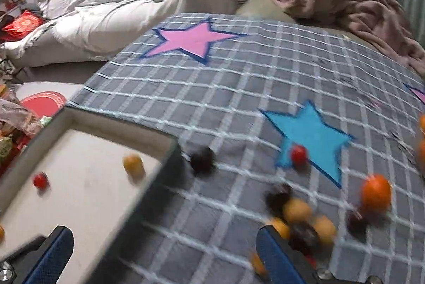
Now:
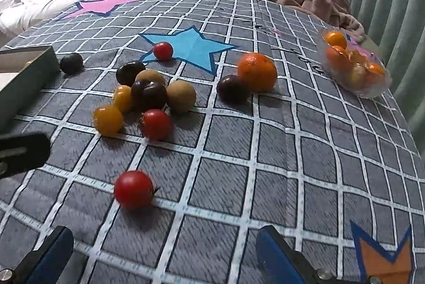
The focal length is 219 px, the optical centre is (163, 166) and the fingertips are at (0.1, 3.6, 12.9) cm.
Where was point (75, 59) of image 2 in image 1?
[206, 156]
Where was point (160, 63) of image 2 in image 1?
[296, 170]
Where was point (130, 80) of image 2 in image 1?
[281, 209]
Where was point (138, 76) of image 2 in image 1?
[293, 213]
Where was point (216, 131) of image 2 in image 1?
[344, 266]
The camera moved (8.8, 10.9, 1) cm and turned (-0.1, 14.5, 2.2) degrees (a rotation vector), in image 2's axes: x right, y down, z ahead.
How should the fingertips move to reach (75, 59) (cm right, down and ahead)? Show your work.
Same point in image 1: (206, 156)
Lens distortion: too large to triangulate
Depth ≈ 20.7 cm
Right of the camera ≈ -9.8 cm
Down from the camera ≈ -11.8 cm
Offset = (right, down, depth) - fingertips = (-9.8, -11.8, 20.7) - (0.1, 3.6, 12.9) = (-9.9, -15.4, 7.8) cm
Would closing now pinch that exact spot? no
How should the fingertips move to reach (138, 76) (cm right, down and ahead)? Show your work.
Same point in image 1: (293, 213)
Lens distortion: too large to triangulate
Depth ≈ 17.0 cm
Right of the camera ≈ -2.1 cm
Down from the camera ≈ -7.4 cm
Offset = (right, down, depth) - fingertips = (-2.1, -7.4, 17.0) - (0.1, 3.6, 12.9) = (-2.2, -11.0, 4.1) cm
Would closing now pinch that exact spot? no
